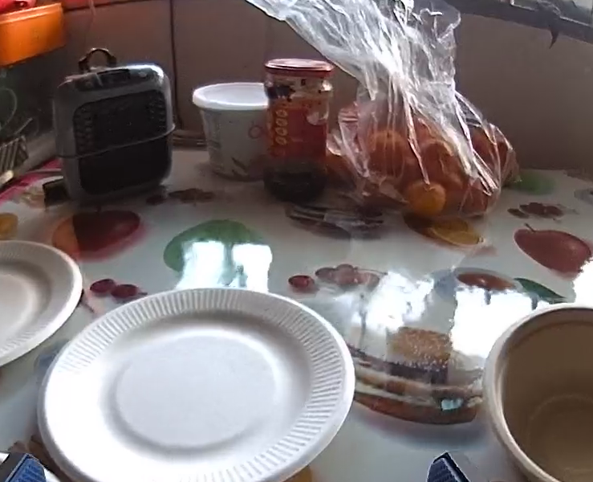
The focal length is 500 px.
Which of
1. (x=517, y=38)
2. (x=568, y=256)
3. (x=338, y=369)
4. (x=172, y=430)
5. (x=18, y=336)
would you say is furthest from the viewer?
(x=517, y=38)

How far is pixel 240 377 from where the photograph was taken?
0.914ft

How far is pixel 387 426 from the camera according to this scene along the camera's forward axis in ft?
0.83

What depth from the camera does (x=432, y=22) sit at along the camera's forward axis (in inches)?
19.73

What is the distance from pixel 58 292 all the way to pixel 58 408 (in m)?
0.12

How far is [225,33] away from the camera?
0.69 m

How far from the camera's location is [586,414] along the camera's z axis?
24.7 centimetres

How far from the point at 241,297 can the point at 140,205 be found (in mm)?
205

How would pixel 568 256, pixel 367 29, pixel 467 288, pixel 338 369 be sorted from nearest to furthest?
pixel 338 369, pixel 467 288, pixel 568 256, pixel 367 29

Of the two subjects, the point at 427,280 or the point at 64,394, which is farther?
the point at 427,280

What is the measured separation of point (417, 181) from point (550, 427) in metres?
0.27

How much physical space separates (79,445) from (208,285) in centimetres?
16.7

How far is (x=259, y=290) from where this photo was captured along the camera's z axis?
35.7cm

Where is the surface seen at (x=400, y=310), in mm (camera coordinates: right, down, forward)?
(74, 48, 344)

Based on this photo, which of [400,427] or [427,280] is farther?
[427,280]

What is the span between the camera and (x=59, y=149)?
43.0 cm

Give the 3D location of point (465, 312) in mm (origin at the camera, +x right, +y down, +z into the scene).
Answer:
(124, 49, 345)

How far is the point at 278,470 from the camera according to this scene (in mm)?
200

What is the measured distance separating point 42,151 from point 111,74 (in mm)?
310

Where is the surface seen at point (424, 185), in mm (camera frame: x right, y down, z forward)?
(122, -54, 457)

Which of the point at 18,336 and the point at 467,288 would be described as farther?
the point at 467,288

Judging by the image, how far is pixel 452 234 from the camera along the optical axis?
0.45 metres
